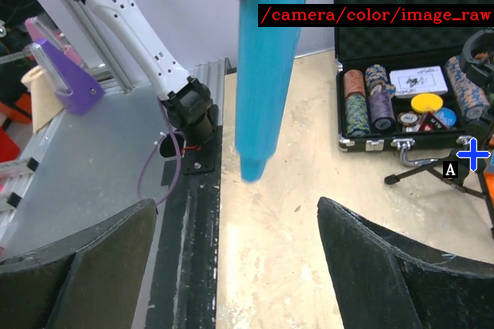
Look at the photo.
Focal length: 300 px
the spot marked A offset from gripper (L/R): Right by 307 millimeters
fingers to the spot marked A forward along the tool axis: 191 millimeters
